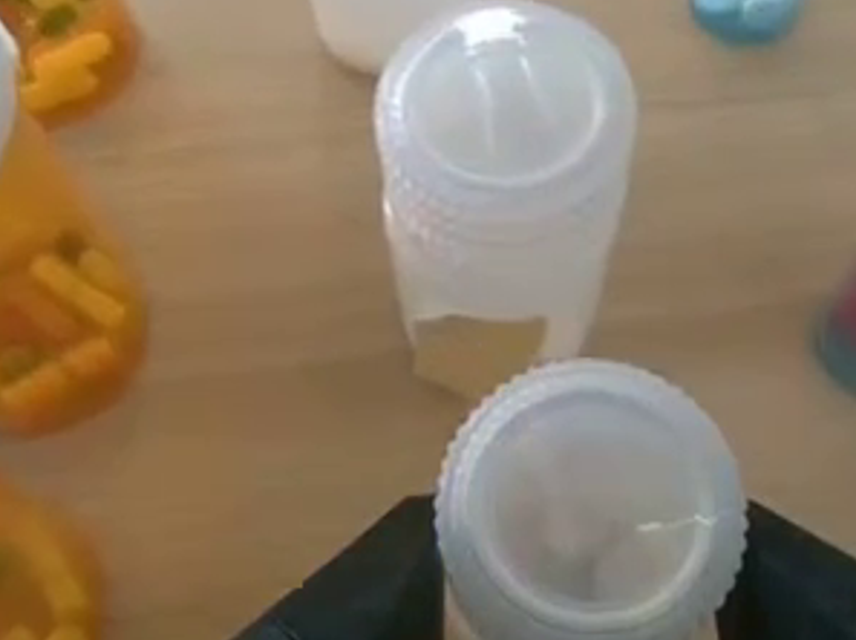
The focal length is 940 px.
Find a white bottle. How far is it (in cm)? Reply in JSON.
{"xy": [592, 500], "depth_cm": 9.5}
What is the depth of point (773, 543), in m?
0.092
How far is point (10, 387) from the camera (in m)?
0.148
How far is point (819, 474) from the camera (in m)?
0.157
